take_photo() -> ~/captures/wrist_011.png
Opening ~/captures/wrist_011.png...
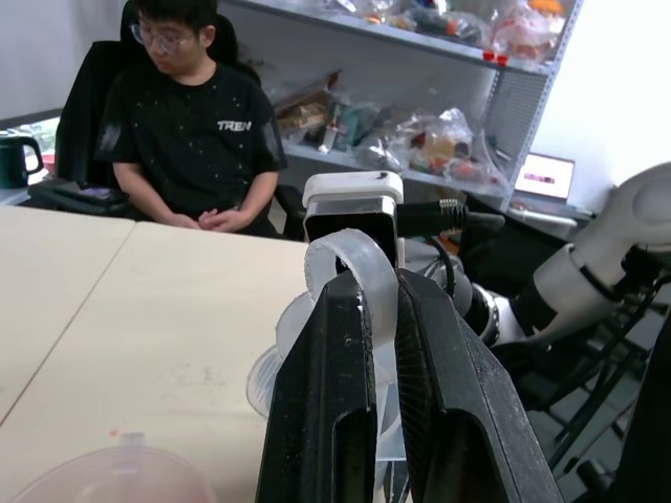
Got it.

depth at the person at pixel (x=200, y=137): 1030 mm
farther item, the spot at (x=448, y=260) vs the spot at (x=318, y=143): The spot at (x=318, y=143)
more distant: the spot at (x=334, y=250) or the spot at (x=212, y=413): The spot at (x=212, y=413)
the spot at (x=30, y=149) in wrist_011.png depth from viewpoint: 1197 mm
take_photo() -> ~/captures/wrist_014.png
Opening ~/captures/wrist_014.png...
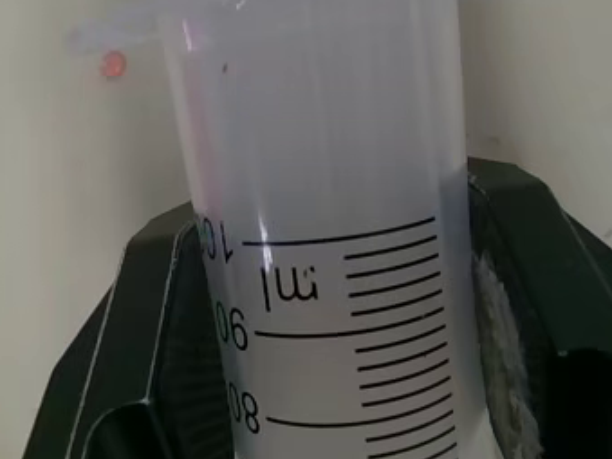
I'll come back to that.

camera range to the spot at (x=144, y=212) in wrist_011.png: 980 mm
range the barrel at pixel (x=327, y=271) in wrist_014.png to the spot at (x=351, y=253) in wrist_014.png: 3 mm
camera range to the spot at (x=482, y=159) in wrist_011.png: 1567 mm
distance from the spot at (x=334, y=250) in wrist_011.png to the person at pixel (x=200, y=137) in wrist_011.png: 1028 mm
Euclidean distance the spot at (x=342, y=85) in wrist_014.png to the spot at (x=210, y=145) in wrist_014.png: 16 mm
